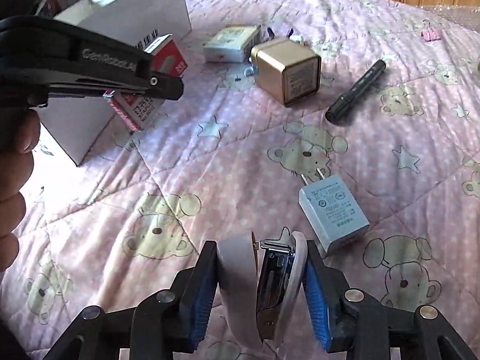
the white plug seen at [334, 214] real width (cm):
3
